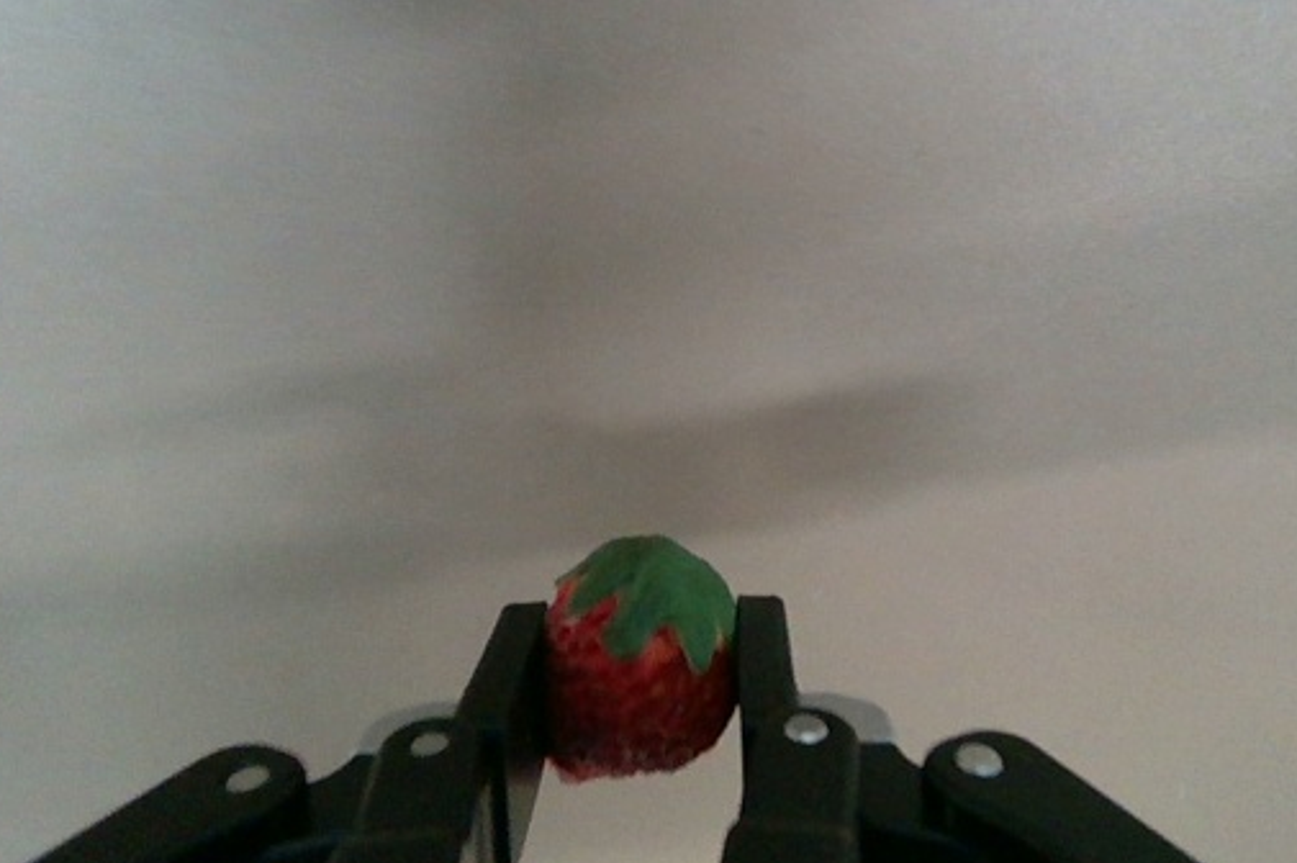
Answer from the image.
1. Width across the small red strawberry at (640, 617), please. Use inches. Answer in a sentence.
The span of the small red strawberry at (640, 617) from edge to edge is 1.0 in.
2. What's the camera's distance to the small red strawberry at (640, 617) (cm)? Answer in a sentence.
The distance from the camera to the small red strawberry at (640, 617) is 13.7 cm.
